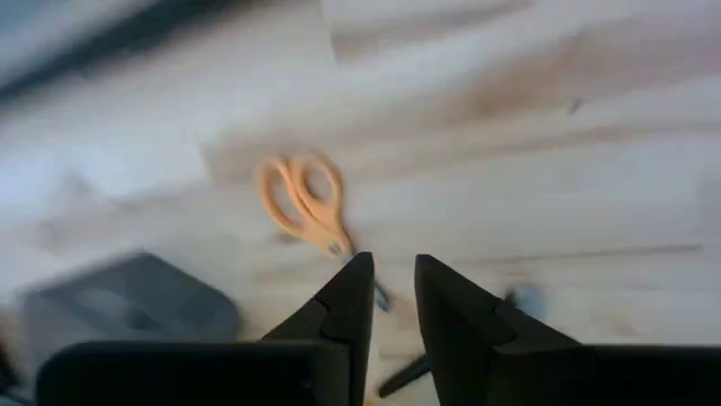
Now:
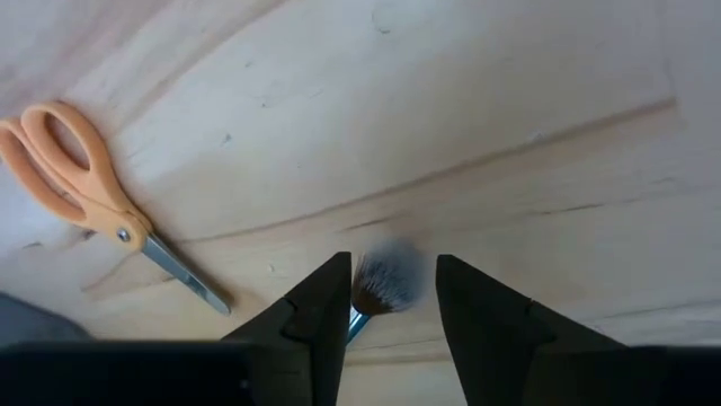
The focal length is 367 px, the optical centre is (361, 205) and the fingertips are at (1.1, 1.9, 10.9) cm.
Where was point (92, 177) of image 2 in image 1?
[327, 208]
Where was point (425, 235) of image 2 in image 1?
[546, 286]
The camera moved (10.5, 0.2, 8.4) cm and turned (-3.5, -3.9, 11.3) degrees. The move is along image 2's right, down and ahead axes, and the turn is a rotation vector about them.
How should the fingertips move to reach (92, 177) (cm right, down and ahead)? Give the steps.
Match in image 1: (327, 208)
Lens distortion: small
Without the rotation = (327, 208) rotated by (3.5, 3.9, -11.3) degrees = (351, 190)
Disparity in x = 351 - 92 = 259 px
Pixels from centre = 351 - 361 = -10 px
Depth = (focal length × move right - pixels from centre × move ahead) / disparity = (367 × 10.5 - (-10) × 8.4) / 259 = (3853.5 - (-84)) / 259 = 3937.5 / 259 = 15.2 cm
Right of the camera = (x - centre x) × depth / focal length = (92 - 361) × 15.2 / 367 = -11.1 cm
Down from the camera = (y - centre y) × depth / focal length = (177 - 205) × 15.2 / 367 = -1.2 cm
Offset = (right, down, depth) - fingertips = (-11.1, -1.2, 15.2) - (1.1, 1.9, 10.9) = (-12.2, -3.1, 4.3) cm
If I closed now, would that point be between the fingertips? no
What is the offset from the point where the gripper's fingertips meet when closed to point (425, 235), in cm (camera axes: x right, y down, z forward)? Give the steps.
Match in image 1: (546, 286)
Lens distortion: small
Without the rotation = (546, 286) rotated by (3.5, 3.9, -11.3) degrees = (587, 224)
Disparity in x = 587 - 425 = 162 px
Pixels from centre = 587 - 361 = 226 px
Depth = (focal length × move right - pixels from centre × move ahead) / disparity = (367 × 10.5 - 226 × 8.4) / 162 = (3853.5 - 1898.4) / 162 = 1955.1 / 162 = 12.1 cm
Right of the camera = (x - centre x) × depth / focal length = (425 - 361) × 12.1 / 367 = 2.1 cm
Down from the camera = (y - centre y) × depth / focal length = (235 - 205) × 12.1 / 367 = 1.0 cm
Offset = (right, down, depth) - fingertips = (2.1, 1.0, 12.1) - (1.1, 1.9, 10.9) = (1.0, -0.9, 1.2) cm
If I closed now, would that point be between the fingertips? maybe
